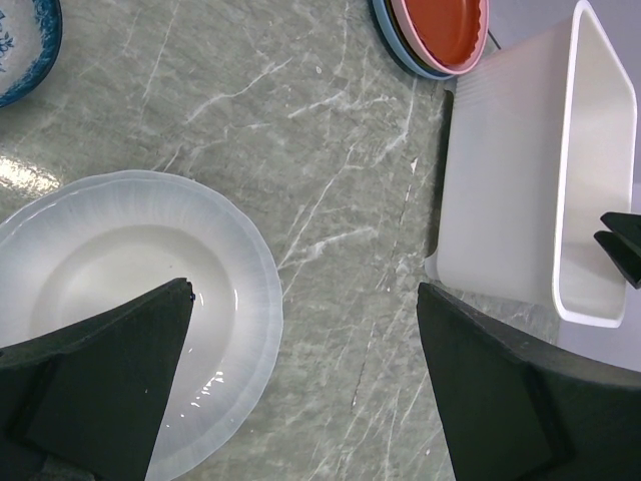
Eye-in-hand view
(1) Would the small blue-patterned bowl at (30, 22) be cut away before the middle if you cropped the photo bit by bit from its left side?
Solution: Yes.
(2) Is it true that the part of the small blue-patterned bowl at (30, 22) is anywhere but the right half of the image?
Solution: Yes.
